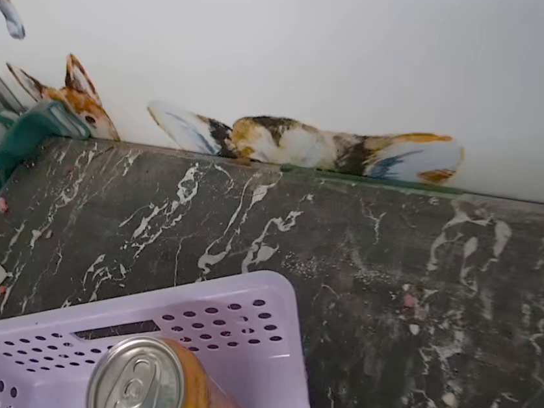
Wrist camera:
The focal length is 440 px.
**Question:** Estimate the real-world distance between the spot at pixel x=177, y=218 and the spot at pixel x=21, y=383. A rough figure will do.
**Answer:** It's about 201 millimetres.

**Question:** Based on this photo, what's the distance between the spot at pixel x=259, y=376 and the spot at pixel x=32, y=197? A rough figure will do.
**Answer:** Best guess: 366 millimetres.

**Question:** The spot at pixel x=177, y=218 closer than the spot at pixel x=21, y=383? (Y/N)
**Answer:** N.

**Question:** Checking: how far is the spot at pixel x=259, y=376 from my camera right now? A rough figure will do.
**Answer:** About 304 millimetres from the camera.

